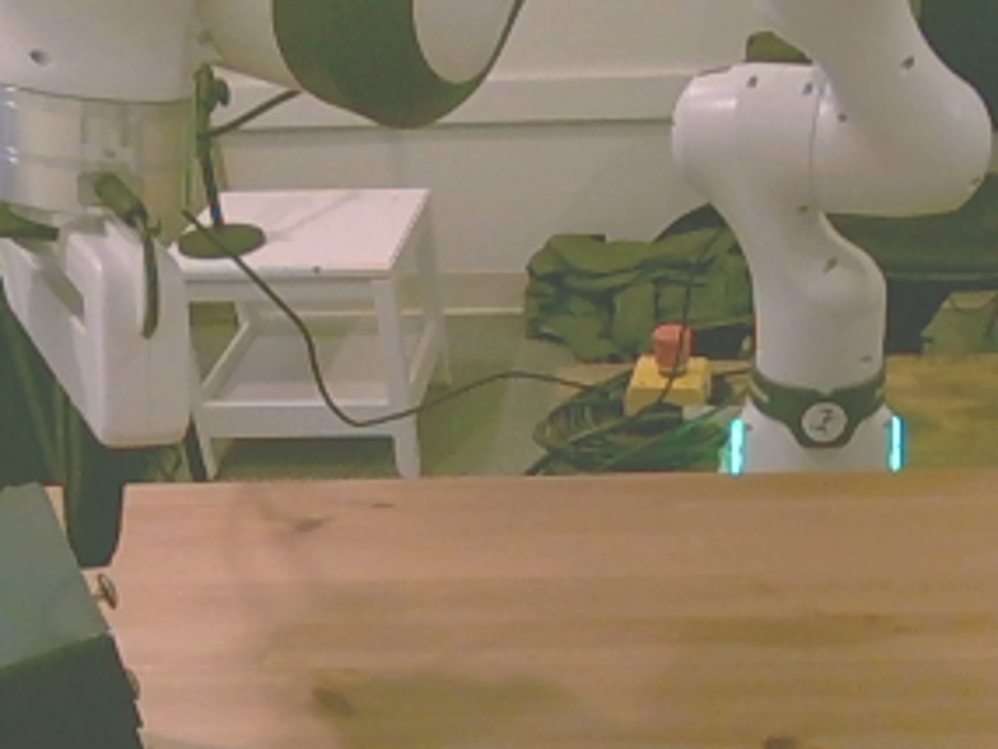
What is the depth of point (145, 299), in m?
0.516
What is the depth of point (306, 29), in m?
0.534
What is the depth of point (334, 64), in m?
0.537
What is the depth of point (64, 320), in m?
0.565
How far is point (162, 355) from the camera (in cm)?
53.3
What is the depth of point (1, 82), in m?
0.540
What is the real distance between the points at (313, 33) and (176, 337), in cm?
13.1
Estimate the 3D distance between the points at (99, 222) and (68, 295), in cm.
3.5
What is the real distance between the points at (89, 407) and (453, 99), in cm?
19.5
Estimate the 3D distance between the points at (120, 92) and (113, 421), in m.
0.129
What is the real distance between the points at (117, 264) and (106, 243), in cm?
1.6
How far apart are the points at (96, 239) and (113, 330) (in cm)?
4.0
